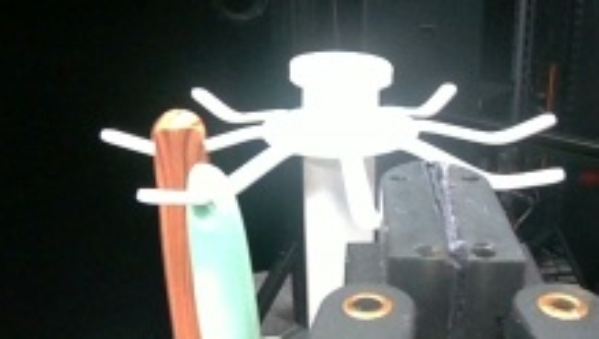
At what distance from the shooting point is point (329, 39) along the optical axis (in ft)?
4.845

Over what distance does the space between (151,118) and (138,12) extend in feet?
0.762

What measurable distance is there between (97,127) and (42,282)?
1.116 feet

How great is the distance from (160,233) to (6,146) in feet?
1.350

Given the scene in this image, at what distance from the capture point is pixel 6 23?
1.131 meters

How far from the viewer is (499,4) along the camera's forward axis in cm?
196.4

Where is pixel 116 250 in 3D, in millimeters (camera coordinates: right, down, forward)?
(-406, 183, 1397)

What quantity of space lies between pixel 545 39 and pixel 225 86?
3.627 feet

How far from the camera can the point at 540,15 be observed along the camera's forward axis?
189.5cm

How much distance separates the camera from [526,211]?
199.0 cm

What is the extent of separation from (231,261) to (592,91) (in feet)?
5.606

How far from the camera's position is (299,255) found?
1.763 metres

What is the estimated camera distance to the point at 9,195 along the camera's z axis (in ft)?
3.955

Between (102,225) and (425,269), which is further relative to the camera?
(102,225)

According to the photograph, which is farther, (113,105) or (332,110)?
(113,105)

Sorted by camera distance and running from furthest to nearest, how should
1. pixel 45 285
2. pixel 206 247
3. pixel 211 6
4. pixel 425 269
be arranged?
pixel 211 6
pixel 45 285
pixel 206 247
pixel 425 269

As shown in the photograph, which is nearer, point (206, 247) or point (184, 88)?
point (206, 247)

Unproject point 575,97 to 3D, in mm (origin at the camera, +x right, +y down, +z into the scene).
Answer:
(854, -224, 1742)

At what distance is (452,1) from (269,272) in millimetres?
958

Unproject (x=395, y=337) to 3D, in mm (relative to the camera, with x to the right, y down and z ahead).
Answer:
(10, 18, 62)

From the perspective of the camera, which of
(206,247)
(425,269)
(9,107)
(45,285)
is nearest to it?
(425,269)

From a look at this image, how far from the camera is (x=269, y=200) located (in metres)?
1.787

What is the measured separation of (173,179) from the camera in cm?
14.8
